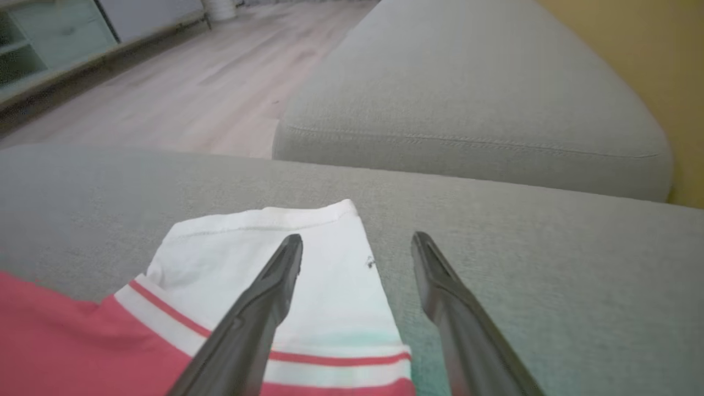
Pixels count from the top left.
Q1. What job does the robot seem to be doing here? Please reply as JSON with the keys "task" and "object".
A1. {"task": "handling or folding cloth", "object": "red and white cloth"}

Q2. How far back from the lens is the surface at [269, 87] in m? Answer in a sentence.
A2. Seen from the camera, the surface at [269, 87] lies at a depth of 1.342 metres.

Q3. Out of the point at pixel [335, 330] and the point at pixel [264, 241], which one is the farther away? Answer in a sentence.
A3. Between the point at pixel [335, 330] and the point at pixel [264, 241], the more distant from the lens is the point at pixel [264, 241].

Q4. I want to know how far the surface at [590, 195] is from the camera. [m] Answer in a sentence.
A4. From the lens, the surface at [590, 195] is about 0.212 metres away.

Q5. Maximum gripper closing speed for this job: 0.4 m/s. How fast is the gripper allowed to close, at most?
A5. 0.4 m/s

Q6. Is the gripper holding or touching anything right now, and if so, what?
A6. Nothing held; its fingers are open

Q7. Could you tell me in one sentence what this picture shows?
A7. Two dark gripper fingers reach over a red and white cloth lying on a grey upholstered surface, with a grey cushion and a pale wood-look floor behind.

